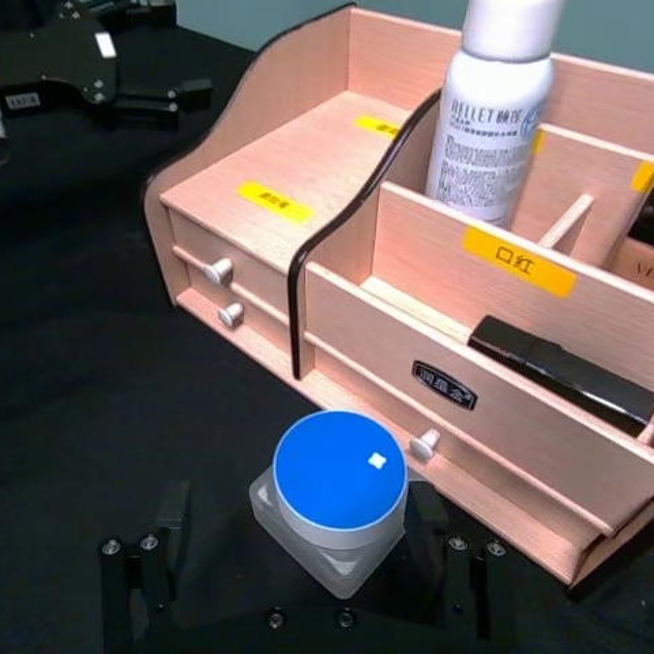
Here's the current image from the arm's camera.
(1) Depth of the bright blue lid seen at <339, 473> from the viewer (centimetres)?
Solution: It's 21.4 cm away.
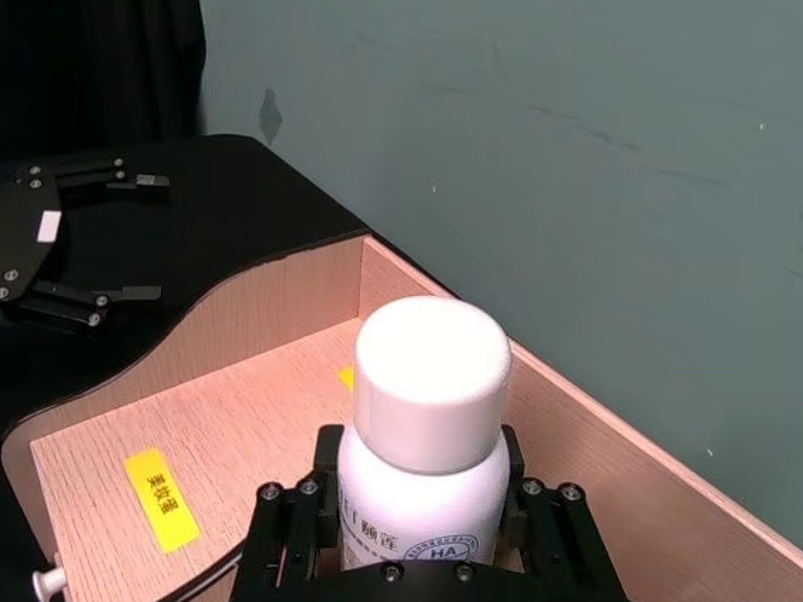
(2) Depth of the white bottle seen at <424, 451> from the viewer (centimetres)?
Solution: It's 11.5 cm away.
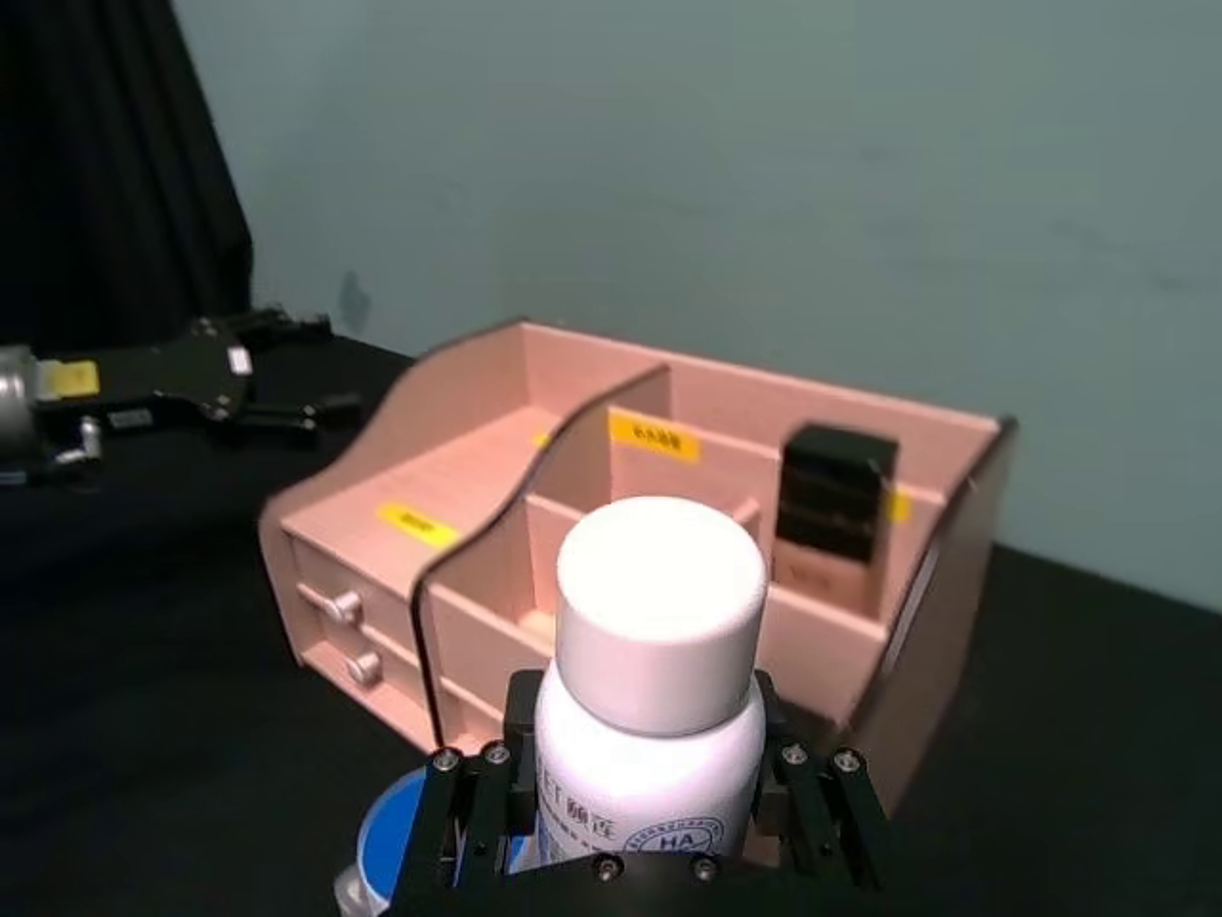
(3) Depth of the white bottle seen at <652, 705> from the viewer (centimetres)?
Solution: It's 11.5 cm away.
